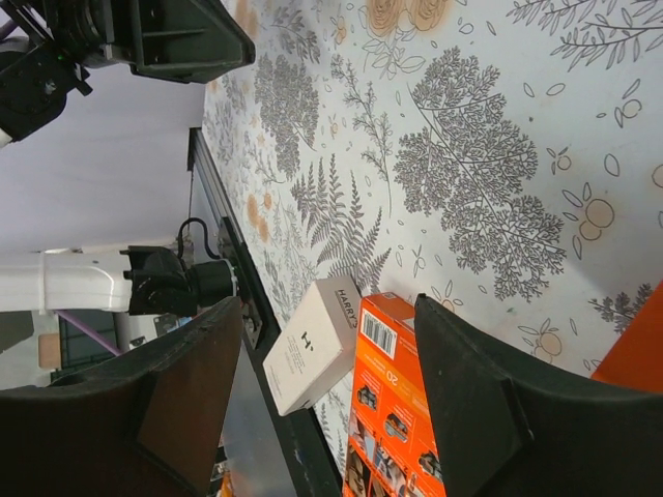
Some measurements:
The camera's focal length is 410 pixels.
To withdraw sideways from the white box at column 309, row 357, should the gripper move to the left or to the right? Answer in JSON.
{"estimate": "right"}
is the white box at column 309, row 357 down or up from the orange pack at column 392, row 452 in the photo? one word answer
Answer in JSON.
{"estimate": "up"}
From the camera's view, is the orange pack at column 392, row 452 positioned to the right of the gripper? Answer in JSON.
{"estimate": true}
